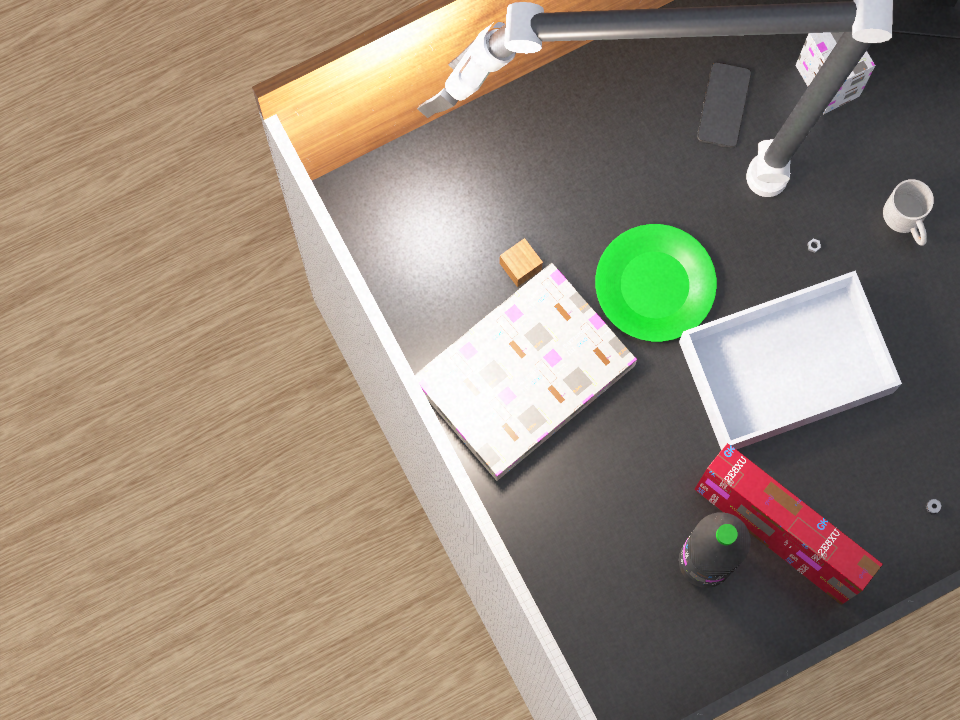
**Question:** Is the mug at (909, 208) at less than 6 ft from the camera?
(A) Yes (B) No
**Answer:** (B) No

**Question:** Is the point at (89, 561) at less than 20 ft from the camera?
(A) Yes (B) No
**Answer:** (A) Yes

**Question:** Is the cube at (521, 262) at less than 8.3 ft from the camera?
(A) Yes (B) No
**Answer:** (B) No

**Question:** Is the box at (524, 371) at less than 5 ft from the camera?
(A) Yes (B) No
**Answer:** (B) No

**Question:** Is the phone at (724, 105) at less than 20 ft from the camera?
(A) No (B) Yes
**Answer:** (B) Yes

**Question:** Is the point at (439, 208) at less than 20 ft from the camera?
(A) No (B) Yes
**Answer:** (B) Yes

**Question:** Estimate the camera's range to the point at (829, 106).
(A) 12 ft (B) 18 ft
**Answer:** (A) 12 ft

**Question:** Depth estimate for the point at (751, 528), please.
(A) 12 ft (B) 25 ft
**Answer:** (A) 12 ft

